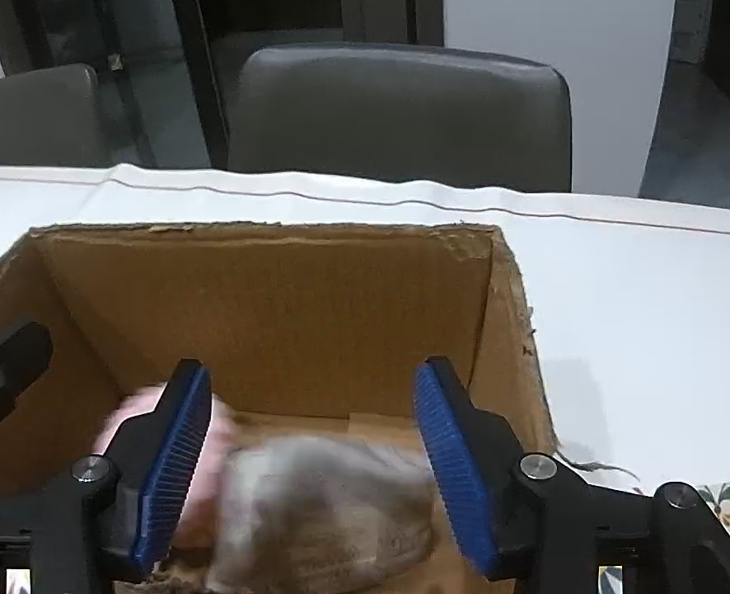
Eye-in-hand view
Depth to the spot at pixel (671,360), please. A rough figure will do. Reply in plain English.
It's roughly 32 cm from the lens.

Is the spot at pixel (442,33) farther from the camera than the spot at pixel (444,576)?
Yes

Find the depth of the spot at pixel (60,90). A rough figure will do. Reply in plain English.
55 cm or so.

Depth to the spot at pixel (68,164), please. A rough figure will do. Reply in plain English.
Roughly 58 cm from the viewpoint.

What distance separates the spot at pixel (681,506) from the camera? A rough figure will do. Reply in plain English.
Estimated at 7 cm.

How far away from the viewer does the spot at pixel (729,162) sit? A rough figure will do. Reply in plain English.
Somewhere near 176 cm.

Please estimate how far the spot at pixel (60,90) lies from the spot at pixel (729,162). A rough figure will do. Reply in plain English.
Around 238 cm.

